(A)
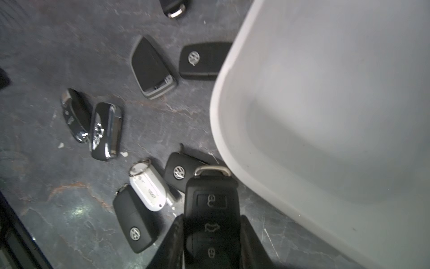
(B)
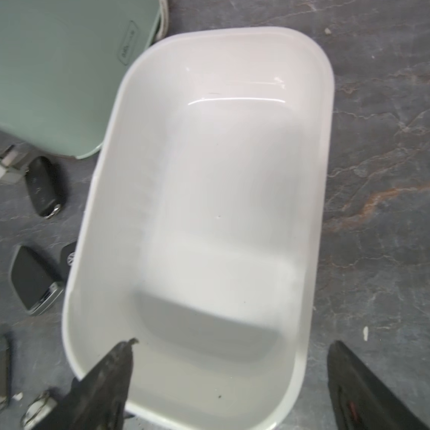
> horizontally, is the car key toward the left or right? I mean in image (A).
Left
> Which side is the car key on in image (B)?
Left
